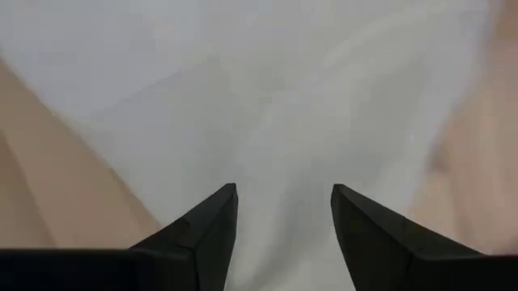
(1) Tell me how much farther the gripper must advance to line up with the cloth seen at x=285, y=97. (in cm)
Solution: 7.8 cm.
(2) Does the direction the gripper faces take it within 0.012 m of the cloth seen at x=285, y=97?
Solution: No.
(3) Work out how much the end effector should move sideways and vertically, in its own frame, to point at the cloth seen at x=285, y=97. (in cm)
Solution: Right: 0.6 cm and up: 2.5 cm.
